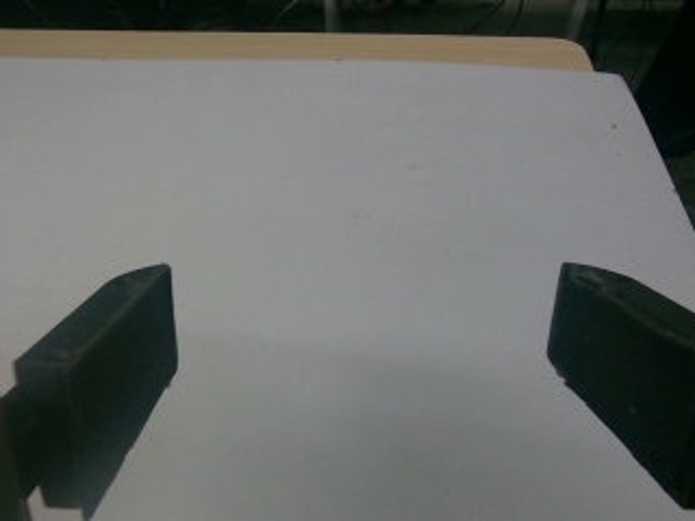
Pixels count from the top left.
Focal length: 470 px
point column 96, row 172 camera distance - 282 mm
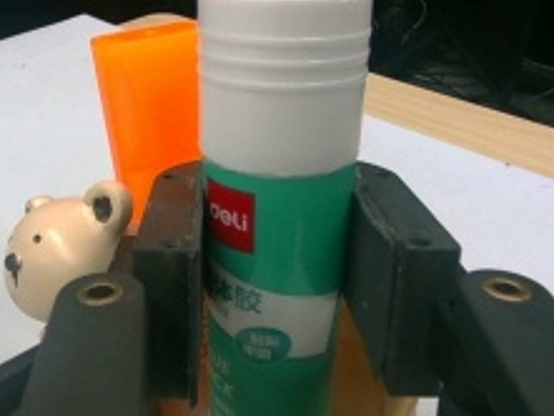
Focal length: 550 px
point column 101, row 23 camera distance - 476 mm
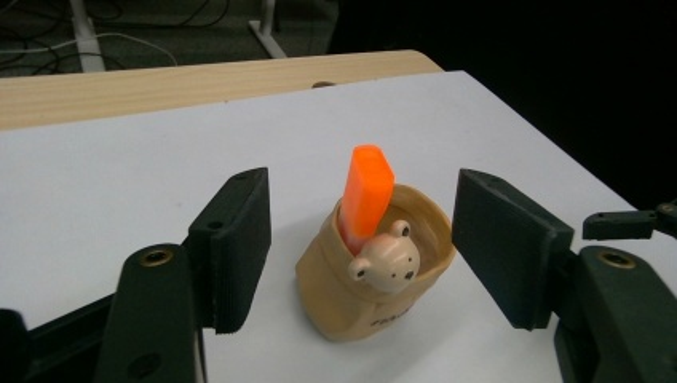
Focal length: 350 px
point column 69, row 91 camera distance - 327 mm
